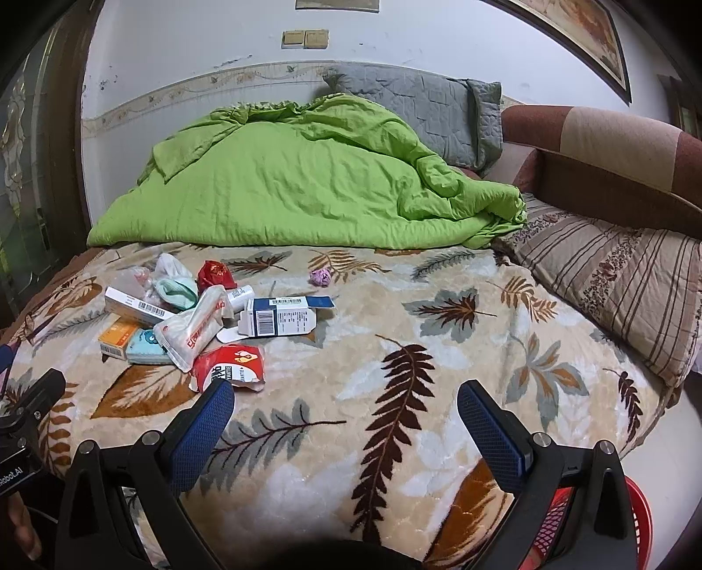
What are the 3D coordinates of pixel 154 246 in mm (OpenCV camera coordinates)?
(-494, -146, 554)

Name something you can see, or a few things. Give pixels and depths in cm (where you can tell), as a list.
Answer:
- carton (280, 320): 32.0 cm
- red basket (643, 514)
- small purple ball (320, 277): 42.8 cm
- red wrapper (230, 366): 23.4 cm

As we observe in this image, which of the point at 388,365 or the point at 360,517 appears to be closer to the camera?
the point at 360,517

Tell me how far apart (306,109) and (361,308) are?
775 mm

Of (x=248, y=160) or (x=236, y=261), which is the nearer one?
(x=236, y=261)

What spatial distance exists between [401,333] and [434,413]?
0.421 ft

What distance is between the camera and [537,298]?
1.376ft

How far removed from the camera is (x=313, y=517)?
0.15 m

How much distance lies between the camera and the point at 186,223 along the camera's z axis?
553 mm

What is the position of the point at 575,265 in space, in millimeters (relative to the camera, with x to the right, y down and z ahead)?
(490, -81, 417)

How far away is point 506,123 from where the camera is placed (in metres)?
0.75

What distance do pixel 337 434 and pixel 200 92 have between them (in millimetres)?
1165

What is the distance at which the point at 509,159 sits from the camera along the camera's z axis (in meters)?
0.73

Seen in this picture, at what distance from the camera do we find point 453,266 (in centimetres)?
52.9

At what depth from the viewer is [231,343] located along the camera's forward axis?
1.003ft

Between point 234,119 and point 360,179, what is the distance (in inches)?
17.16

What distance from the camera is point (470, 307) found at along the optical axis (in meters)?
0.40

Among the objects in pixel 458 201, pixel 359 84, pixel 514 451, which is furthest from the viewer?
pixel 359 84
